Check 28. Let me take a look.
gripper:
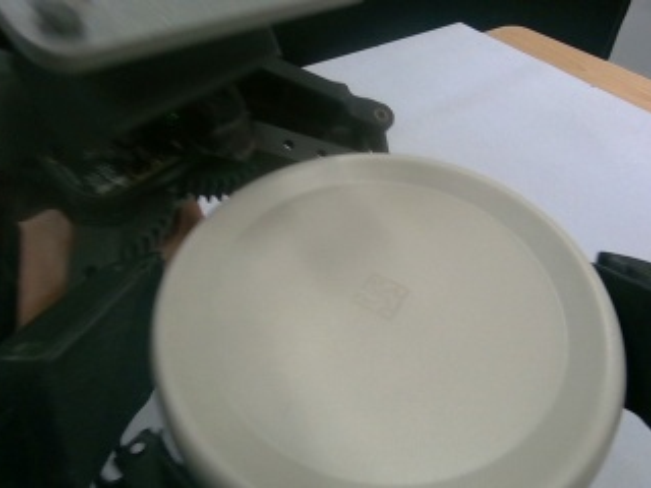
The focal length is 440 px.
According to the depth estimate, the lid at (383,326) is 7.5 cm from the camera.
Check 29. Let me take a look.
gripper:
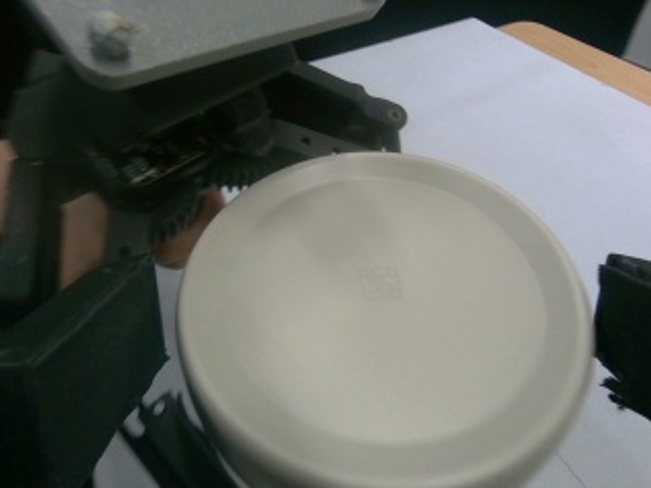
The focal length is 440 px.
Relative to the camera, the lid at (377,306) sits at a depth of 7.9 cm.
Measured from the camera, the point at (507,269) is 8.4 cm away.
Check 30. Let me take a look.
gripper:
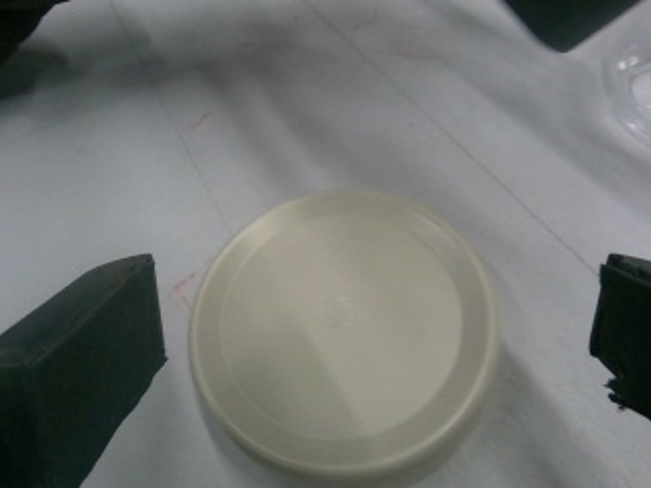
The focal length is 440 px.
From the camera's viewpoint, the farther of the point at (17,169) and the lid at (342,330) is the point at (17,169).
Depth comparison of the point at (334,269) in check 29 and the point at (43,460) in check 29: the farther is the point at (334,269) in check 29.
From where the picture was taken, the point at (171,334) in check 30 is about 14.0 cm away.
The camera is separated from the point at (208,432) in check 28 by 6.2 cm.
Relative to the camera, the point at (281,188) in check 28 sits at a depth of 9.0 cm.
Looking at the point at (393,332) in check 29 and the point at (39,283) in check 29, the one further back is the point at (39,283) in check 29.
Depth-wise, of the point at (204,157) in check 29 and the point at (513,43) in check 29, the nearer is the point at (204,157) in check 29.
